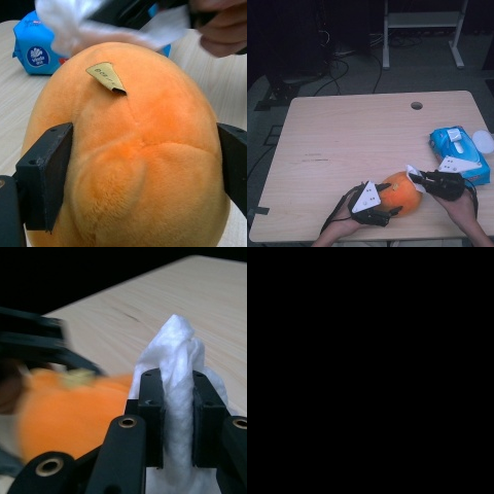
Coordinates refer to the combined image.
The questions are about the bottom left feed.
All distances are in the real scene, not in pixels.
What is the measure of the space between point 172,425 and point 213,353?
234 mm

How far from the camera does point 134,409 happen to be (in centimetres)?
8.0

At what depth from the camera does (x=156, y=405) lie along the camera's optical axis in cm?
7.1

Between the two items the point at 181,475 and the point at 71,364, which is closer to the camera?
the point at 181,475

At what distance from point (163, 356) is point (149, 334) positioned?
0.893 ft

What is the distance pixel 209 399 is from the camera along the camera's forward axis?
73mm

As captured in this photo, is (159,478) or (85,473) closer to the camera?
(85,473)

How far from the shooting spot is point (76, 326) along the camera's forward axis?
43.8 cm

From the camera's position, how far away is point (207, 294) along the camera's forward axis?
42.5 cm

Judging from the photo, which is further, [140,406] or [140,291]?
[140,291]

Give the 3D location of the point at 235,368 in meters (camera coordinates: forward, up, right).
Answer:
(0.257, 0.002, 0.135)

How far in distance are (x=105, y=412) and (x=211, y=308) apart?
34.5 cm

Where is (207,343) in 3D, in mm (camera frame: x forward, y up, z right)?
(308, 39, 120)

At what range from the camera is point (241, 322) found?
32.8cm

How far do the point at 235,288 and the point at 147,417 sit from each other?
446 mm

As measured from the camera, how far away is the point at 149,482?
0.282 ft

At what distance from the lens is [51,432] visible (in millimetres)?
105
